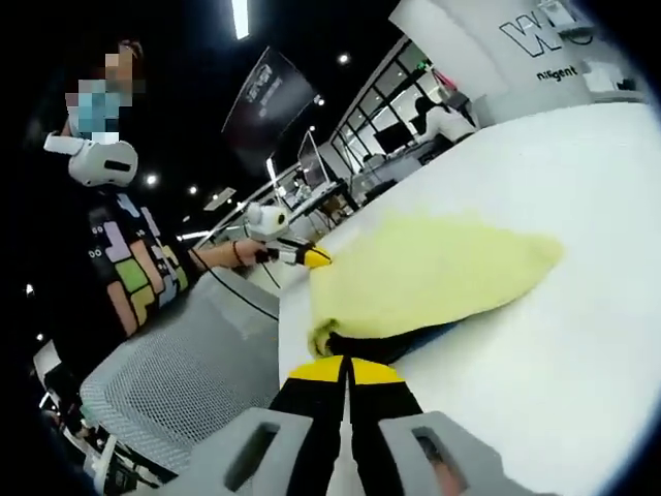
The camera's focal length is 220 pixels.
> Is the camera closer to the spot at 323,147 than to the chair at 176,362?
No.
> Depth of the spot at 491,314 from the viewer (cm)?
12.3 cm from the camera.
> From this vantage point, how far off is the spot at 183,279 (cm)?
About 28.7 cm from the camera.
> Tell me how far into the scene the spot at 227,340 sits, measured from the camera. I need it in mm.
259 mm from the camera.
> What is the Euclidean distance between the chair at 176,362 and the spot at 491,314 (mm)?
My estimate is 308 mm.
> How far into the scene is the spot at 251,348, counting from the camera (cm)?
Depth: 27.3 cm.
